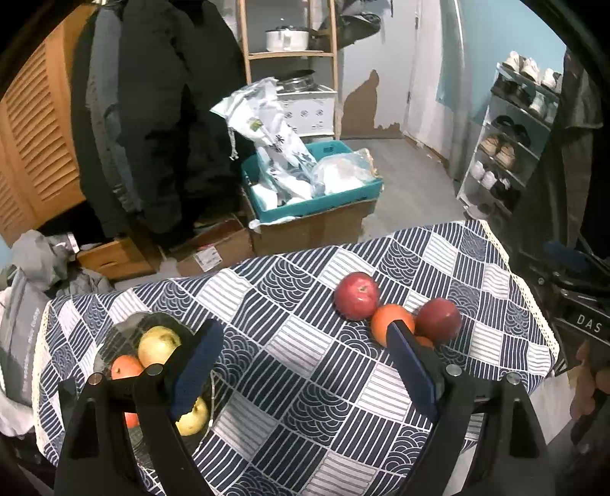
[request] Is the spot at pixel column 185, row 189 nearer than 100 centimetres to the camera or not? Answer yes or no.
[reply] yes
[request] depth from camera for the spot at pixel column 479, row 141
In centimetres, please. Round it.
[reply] 85
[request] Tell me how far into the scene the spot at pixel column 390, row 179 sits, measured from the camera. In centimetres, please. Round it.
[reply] 127
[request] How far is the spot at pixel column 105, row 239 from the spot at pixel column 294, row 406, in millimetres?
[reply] 898
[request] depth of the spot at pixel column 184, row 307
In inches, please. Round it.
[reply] 13
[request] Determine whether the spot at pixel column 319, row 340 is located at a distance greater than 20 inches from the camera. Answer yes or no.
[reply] no
